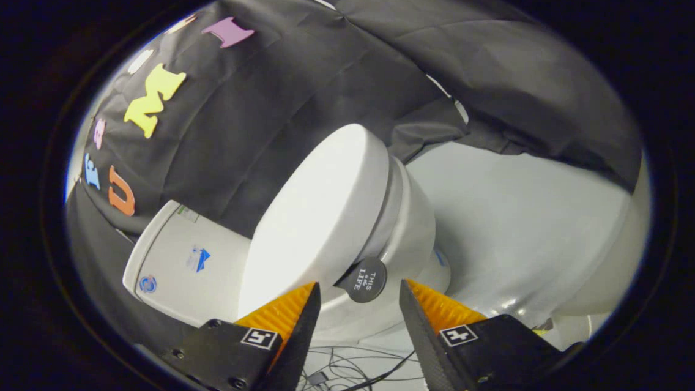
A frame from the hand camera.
Tell me the distance from the camera to the spot at <319, 114>. I need it in centimeters. Answer: 82.2cm
Work out which of the spot at <281, 122> and the spot at <493, 199> is closer to the camera. Answer: the spot at <493, 199>
Compared with the spot at <476, 150>, is the spot at <512, 180> closer to the camera? Answer: yes
Tell me how much more distant the spot at <401, 96> is than the spot at <476, 207>. I need it in centimeters. Answer: 24.7cm
